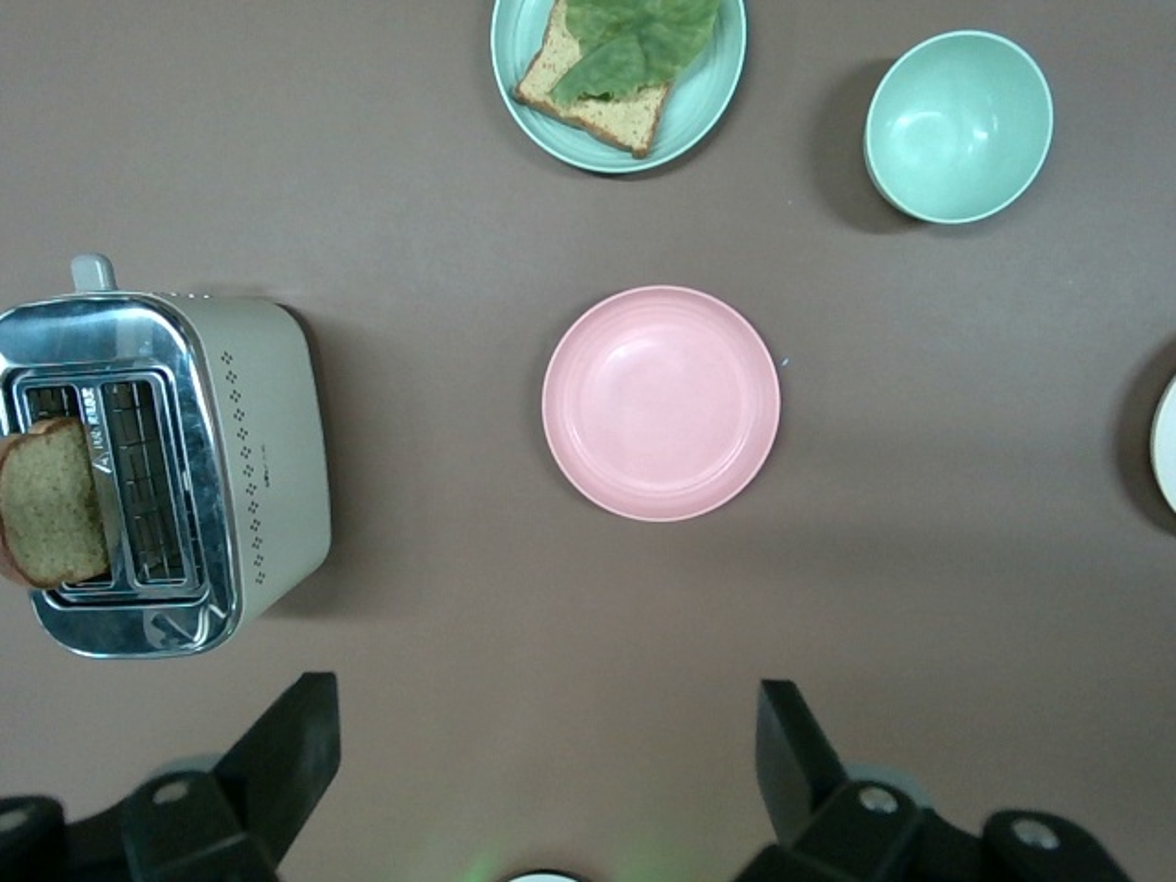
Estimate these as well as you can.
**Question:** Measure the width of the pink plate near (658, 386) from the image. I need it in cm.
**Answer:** I'd say 20.1 cm.

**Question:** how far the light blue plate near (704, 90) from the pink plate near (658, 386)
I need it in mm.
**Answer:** I'd say 240 mm.

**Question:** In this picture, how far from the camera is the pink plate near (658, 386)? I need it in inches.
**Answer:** The depth is 24.3 in.

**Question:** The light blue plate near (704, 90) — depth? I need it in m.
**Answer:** About 0.565 m.

